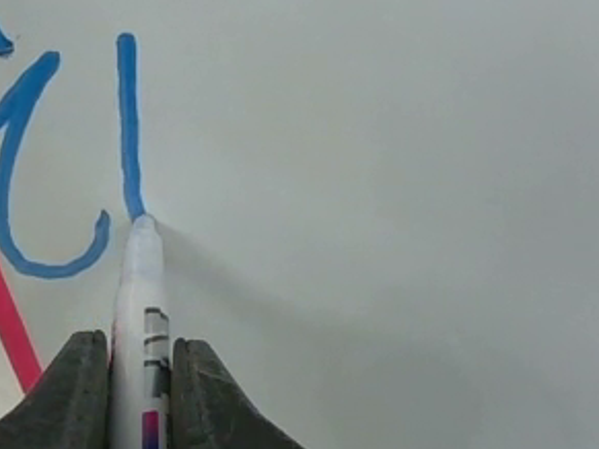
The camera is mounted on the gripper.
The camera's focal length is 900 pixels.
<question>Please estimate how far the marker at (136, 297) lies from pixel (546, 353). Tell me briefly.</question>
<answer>About 4.3 inches apart.</answer>
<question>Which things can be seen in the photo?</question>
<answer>A marker, two dark gripper fingers, blue strokes, a red line and a pale writing surface.</answer>
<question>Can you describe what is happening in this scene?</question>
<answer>A gripper with two dark fingers is holding a pen against a pale, smooth surface, where its tip meets the end of a blue line. There are more blue strokes to the left, and part of a red line shows at the left edge. A soft shadow falls across the surface to the right.</answer>
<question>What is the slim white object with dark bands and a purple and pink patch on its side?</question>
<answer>It is a marker pen.</answer>
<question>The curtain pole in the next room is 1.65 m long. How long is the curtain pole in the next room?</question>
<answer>1.65 m</answer>
